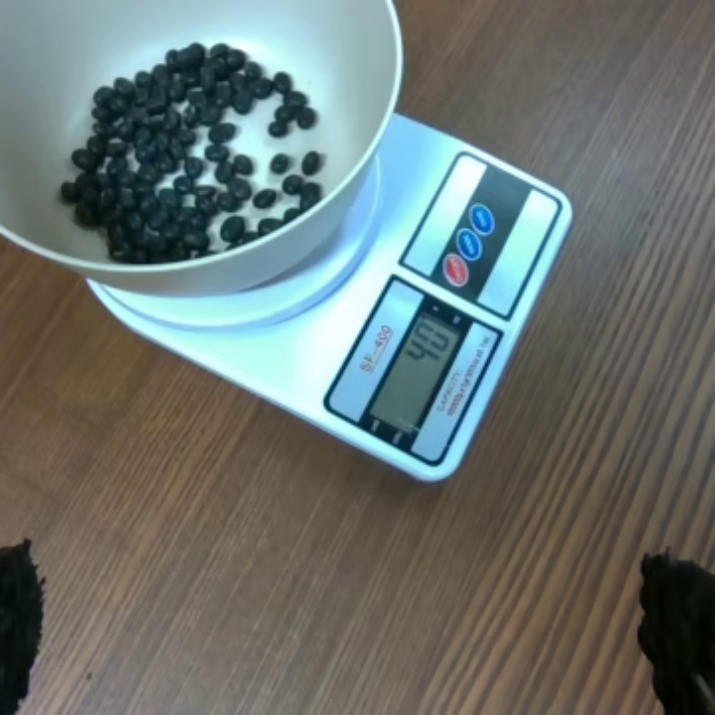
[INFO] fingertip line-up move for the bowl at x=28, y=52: left: 13.2 cm, up: 7.0 cm
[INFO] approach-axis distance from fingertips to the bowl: 21.7 cm
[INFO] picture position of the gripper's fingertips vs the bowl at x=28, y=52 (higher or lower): lower
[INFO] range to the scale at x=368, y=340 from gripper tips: 18.8 cm
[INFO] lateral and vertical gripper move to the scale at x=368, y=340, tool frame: right: 0.6 cm, down: 4.3 cm
